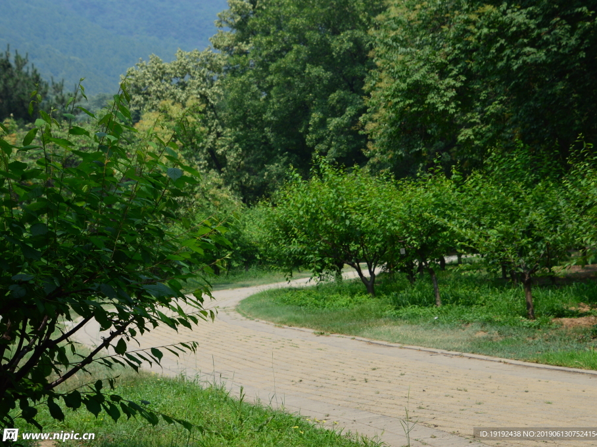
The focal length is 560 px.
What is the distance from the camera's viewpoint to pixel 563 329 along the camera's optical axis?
10608 millimetres

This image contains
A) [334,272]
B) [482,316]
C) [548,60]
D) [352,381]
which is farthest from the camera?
[334,272]

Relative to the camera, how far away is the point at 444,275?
20213 millimetres

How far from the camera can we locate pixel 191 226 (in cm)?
325

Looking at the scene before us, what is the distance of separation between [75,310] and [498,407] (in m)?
5.46

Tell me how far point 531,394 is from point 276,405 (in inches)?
126

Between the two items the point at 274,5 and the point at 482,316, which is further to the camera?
the point at 274,5

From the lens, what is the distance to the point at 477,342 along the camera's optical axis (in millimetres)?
10411

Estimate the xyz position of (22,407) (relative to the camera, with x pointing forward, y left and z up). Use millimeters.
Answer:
(2796, 1384, -924)

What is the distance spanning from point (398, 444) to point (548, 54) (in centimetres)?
1464

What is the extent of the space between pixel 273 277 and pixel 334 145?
608 inches

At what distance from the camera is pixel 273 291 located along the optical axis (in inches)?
810

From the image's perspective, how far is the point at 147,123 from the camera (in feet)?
107

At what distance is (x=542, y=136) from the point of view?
725 inches

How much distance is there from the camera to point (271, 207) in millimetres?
21787

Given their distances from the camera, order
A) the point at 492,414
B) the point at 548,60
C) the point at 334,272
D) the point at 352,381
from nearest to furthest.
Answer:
the point at 492,414, the point at 352,381, the point at 548,60, the point at 334,272

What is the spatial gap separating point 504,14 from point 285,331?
1277cm

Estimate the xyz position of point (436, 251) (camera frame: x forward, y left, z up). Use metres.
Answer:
(15.28, -3.76, -0.77)

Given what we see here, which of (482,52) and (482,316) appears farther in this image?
(482,52)

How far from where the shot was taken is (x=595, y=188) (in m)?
11.0

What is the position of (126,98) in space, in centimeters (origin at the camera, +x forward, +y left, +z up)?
(290, 89, 65)

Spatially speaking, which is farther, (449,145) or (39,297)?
(449,145)

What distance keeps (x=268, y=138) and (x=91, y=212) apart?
47.0 meters
